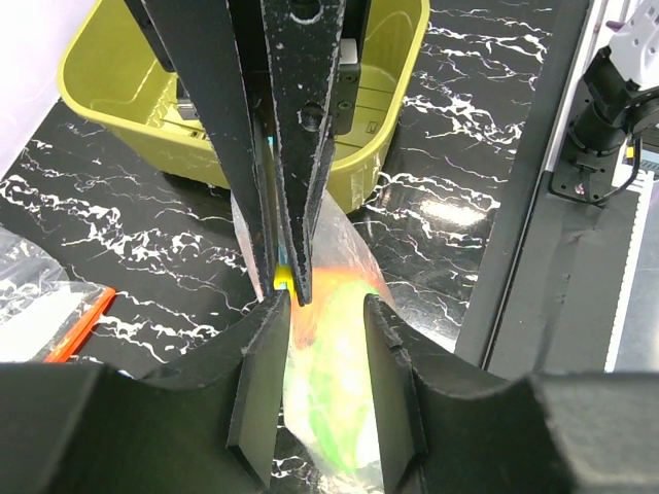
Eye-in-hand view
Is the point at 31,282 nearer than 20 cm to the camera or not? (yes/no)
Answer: no
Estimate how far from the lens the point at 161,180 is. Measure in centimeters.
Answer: The point at 161,180 has a depth from the camera of 58.1 cm.
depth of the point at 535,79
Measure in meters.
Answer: Relative to the camera, the point at 535,79 sits at a depth of 0.577 m.
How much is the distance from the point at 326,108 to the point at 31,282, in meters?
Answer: The direct distance between the point at 326,108 and the point at 31,282 works out to 0.569 m.
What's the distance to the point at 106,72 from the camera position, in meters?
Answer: The distance between the lens and the point at 106,72 is 0.499 m.
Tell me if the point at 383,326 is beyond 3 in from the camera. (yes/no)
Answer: yes
